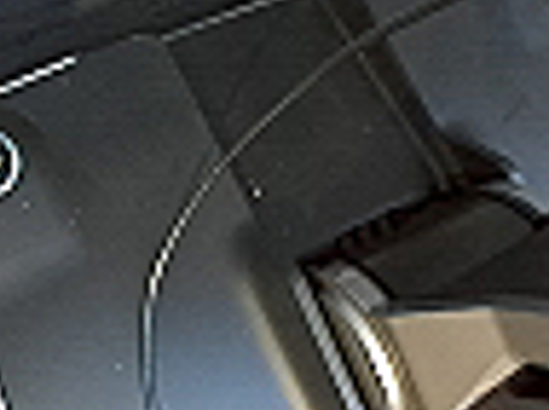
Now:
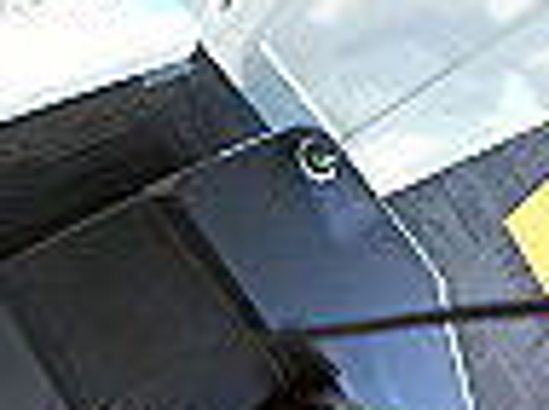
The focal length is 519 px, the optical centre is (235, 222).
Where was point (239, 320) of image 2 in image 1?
[404, 117]
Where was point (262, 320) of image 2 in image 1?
[430, 117]
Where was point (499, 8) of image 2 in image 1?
out of view
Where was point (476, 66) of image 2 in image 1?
out of view
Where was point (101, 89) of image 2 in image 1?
out of view
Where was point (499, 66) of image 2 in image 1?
out of view
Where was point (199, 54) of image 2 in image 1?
out of view
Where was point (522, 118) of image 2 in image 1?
out of view
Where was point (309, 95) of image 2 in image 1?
out of view
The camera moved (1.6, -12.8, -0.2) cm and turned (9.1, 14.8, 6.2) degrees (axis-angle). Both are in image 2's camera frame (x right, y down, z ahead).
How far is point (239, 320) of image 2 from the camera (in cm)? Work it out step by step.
Match in image 1: (404, 117)
Lens distortion: small
Without the rotation = (404, 117) rotated by (-9.1, -14.8, -6.2) degrees = (255, 194)
Shift in y = 194 - 320 = -126 px
Pixels from centre = 194 - 222 = -28 px
Depth = (focal length * move down - pixels from centre * move ahead) / shift = (519 * (-12.8) - (-28) * (-0.2)) / (-126) = (-6643.2 - 5.6) / (-126) = -6648.8 / (-126) = 52.8 cm
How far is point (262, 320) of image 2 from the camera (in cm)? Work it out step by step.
Match in image 1: (430, 117)
Lens distortion: small
Without the rotation = (430, 117) rotated by (-9.1, -14.8, -6.2) degrees = (278, 193)
Shift in y = 193 - 320 = -127 px
Pixels from centre = 193 - 222 = -29 px
Depth = (focal length * move down - pixels from centre * move ahead) / shift = (519 * (-12.8) - (-29) * (-0.2)) / (-127) = (-6643.2 - 5.8) / (-127) = -6649 / (-127) = 52.4 cm
